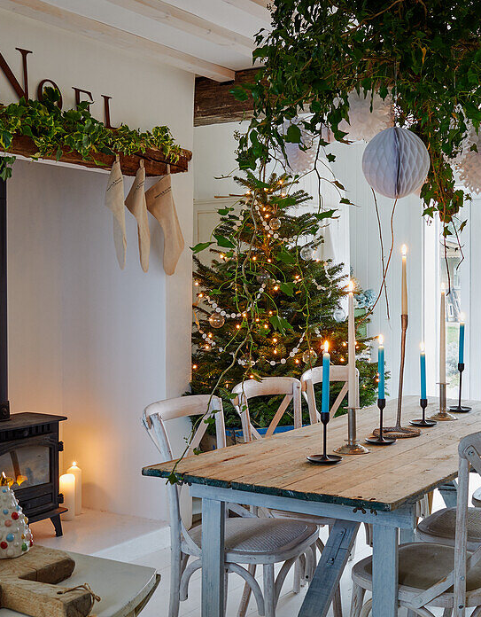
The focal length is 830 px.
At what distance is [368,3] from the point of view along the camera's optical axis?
2.94 meters

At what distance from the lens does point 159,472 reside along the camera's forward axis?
2518 millimetres

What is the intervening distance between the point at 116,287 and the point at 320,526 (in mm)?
2145

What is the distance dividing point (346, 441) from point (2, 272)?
6.20ft

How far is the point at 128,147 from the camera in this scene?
4.11 m

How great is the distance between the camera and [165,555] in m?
4.08

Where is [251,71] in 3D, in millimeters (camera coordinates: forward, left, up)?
(4577, -60, 1310)

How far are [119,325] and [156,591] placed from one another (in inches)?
63.2

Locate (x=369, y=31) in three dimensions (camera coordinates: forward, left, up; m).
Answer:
(2.91, -0.46, 0.98)

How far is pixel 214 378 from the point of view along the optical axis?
4691mm

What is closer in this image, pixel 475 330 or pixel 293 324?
pixel 293 324

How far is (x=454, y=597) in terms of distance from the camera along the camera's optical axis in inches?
89.9

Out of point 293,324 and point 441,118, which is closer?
point 441,118

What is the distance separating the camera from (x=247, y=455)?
281 centimetres

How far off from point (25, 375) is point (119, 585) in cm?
320

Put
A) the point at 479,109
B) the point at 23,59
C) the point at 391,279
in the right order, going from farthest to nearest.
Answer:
the point at 391,279 > the point at 23,59 > the point at 479,109

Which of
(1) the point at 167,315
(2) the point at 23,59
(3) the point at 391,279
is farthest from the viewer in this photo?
(3) the point at 391,279

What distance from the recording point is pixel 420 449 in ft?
9.27

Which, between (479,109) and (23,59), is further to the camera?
(23,59)

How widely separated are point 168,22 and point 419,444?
2174 millimetres

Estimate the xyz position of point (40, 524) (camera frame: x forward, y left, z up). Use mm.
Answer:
(4613, 1097, -1186)

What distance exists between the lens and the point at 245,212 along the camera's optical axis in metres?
2.86

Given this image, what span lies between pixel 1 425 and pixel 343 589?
1.73m
